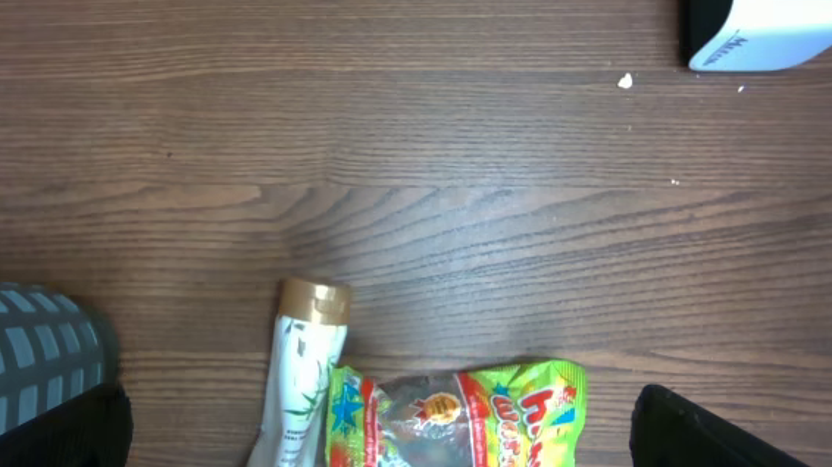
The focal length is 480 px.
Along the viewing direction, how far away is the white tube at pixel (316, 304)? Answer in a sentence.
=> The white tube at pixel (316, 304) is at a depth of 301 millimeters.
Gripper-to-packet at pixel (453, 438) alignment offset, please. Answer in a sentence.
=> The alignment correction needed for the packet at pixel (453, 438) in the end effector's frame is 50 millimeters right and 176 millimeters down.
Quick one: depth of the packet at pixel (453, 438)? Answer in a sentence.
=> The z-distance from the camera to the packet at pixel (453, 438) is 306 millimeters.
Please report the left/right offset of the white tube at pixel (316, 304) from the gripper. Answer in a sentence.
=> The side offset from the fingertips to the white tube at pixel (316, 304) works out to 37 millimeters left.
